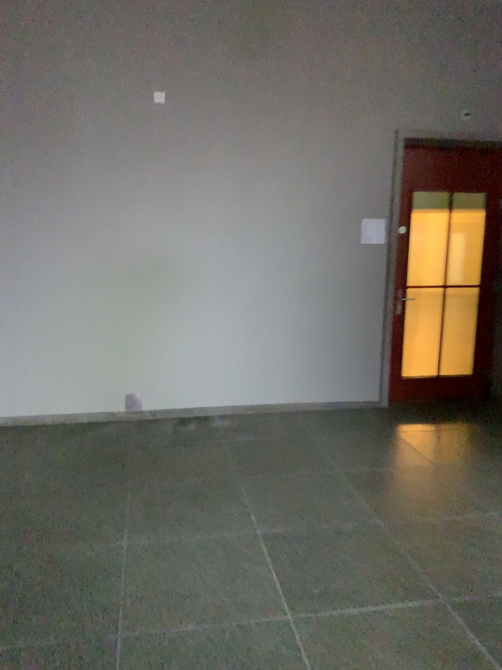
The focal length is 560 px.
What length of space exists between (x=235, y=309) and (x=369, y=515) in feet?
7.26

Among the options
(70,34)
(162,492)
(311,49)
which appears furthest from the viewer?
(311,49)

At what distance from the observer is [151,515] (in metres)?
3.08

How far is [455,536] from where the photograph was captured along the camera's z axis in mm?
2912

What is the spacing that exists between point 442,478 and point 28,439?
2.97m

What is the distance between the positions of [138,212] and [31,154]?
35.6 inches

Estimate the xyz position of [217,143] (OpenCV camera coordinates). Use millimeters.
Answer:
(-268, -1492, 4543)

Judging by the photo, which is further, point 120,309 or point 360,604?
point 120,309

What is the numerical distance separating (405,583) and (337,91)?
12.3ft

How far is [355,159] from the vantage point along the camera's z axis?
4758mm

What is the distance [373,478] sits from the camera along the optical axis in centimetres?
359

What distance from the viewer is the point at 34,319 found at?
4.51 m

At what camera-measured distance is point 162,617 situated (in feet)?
7.45

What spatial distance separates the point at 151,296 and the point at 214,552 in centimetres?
243

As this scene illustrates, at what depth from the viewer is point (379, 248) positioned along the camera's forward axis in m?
4.91

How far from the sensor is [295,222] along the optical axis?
4758 mm

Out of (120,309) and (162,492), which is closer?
(162,492)

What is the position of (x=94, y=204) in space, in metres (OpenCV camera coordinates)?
(-1.24, -0.98, 4.44)

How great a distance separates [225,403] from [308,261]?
56.3 inches

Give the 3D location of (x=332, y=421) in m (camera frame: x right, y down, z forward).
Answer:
(0.69, 0.79, 4.72)

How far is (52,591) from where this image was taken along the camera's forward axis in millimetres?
2416

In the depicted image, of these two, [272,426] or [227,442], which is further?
[272,426]

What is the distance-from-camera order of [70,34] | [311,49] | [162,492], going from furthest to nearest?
[311,49]
[70,34]
[162,492]
